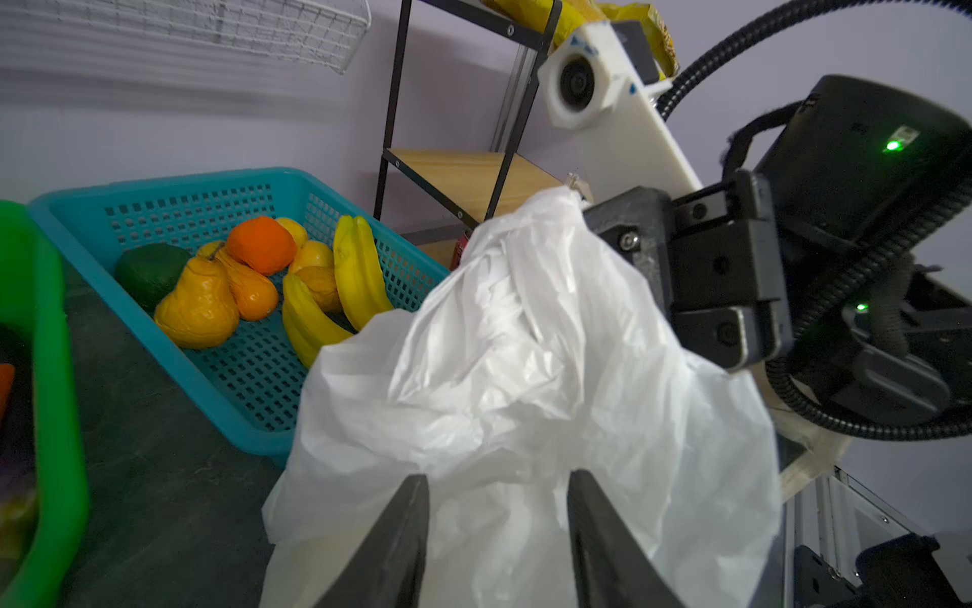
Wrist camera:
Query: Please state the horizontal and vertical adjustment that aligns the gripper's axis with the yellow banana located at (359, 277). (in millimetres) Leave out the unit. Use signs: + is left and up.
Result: 155, -75
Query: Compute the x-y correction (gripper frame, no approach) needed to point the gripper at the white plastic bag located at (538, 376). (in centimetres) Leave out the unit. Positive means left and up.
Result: -1.3, 3.0
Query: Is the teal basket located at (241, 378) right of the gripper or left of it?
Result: left
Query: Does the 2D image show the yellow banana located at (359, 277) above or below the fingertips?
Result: above
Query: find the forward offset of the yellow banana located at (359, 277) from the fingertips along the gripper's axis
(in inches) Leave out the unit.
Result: 12.6
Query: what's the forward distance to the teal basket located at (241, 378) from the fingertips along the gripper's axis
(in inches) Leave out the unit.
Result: 8.6
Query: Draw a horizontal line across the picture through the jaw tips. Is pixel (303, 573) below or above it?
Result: below
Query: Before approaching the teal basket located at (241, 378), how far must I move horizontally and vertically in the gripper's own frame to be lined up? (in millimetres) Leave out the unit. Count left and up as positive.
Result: 253, -136
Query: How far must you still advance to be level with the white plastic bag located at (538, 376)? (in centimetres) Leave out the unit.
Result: 1.1
